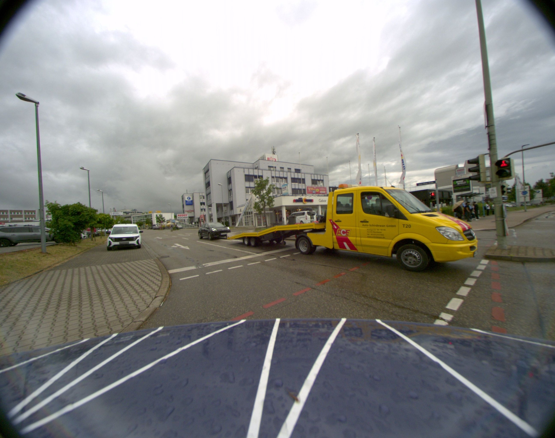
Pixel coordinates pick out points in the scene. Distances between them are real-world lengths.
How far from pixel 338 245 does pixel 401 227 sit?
6.24 ft

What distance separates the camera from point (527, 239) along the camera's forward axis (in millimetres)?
8406

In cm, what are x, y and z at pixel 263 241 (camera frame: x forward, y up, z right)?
(1050, -110, -82)

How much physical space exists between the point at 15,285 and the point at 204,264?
5.09 m

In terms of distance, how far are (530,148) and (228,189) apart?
46.8m

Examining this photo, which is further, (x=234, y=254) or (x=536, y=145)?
(x=536, y=145)

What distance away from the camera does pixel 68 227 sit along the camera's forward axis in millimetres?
12439

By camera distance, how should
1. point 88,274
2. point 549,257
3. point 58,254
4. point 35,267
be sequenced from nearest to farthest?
point 549,257 < point 88,274 < point 35,267 < point 58,254

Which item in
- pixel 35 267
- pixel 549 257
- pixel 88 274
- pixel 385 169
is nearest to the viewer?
pixel 549 257

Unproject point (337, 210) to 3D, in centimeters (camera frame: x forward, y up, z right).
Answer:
(621, 34, 189)

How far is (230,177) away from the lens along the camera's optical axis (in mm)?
48155

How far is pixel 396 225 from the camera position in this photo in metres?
4.86

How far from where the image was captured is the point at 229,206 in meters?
50.5

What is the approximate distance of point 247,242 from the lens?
36.5 feet

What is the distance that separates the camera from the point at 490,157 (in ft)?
19.5

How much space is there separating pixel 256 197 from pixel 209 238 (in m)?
15.2

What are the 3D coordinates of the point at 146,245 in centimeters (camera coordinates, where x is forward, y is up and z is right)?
(1728, -213, -1167)

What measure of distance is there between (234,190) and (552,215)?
47137 mm

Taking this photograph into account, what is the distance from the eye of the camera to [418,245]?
4.52 metres

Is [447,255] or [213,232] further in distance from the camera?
[213,232]

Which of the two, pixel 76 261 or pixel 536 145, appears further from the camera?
pixel 536 145

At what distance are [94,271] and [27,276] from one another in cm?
172

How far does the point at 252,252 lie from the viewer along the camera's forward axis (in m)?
9.64
